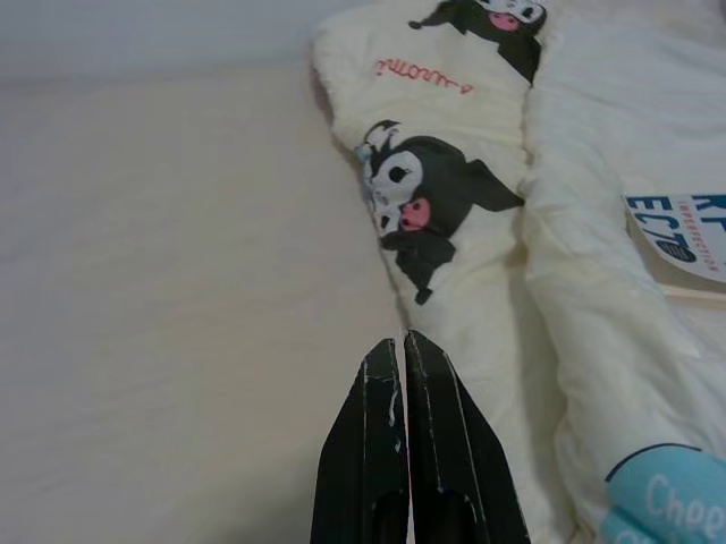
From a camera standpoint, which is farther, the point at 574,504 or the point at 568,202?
the point at 568,202

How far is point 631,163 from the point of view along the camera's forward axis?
49.0 cm

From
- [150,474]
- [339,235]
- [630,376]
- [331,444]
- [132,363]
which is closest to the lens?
[331,444]

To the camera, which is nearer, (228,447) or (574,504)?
(574,504)

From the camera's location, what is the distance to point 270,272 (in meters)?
0.466

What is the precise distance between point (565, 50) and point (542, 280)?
41.8 cm

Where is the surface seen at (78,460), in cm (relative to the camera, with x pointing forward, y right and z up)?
(34.3, -21.1, -14.0)

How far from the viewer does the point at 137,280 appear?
1.521 feet

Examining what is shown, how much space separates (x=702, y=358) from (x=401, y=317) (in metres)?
0.243

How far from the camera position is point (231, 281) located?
461mm

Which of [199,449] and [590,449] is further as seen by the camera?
[199,449]

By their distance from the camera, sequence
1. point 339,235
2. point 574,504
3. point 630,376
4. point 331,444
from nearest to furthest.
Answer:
point 331,444, point 630,376, point 574,504, point 339,235

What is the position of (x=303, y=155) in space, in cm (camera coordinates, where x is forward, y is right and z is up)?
(59.2, -7.8, 14.6)

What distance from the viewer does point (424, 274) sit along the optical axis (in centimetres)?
39.5

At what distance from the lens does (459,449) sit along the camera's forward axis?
0.073 metres

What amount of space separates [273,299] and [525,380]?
240 mm

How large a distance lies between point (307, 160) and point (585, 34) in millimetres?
384

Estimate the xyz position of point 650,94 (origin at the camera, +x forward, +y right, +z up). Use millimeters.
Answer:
(525, 324, 200)

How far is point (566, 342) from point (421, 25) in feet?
1.741

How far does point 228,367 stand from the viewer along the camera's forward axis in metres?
0.396

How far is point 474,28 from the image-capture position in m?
0.641

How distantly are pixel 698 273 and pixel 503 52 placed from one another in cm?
40.9

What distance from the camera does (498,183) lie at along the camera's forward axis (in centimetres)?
45.4
